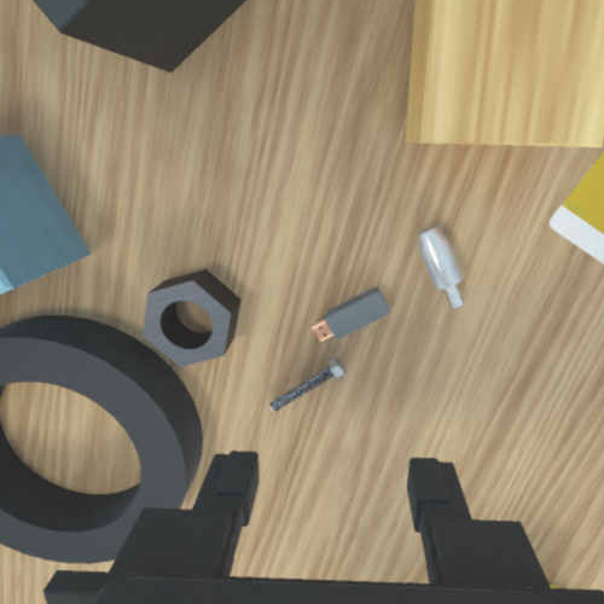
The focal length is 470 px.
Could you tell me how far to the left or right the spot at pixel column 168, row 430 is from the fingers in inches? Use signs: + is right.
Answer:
-2.6
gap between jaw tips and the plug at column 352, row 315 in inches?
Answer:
2.4
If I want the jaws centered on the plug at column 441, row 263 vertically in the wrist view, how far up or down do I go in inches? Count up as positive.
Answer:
2.3
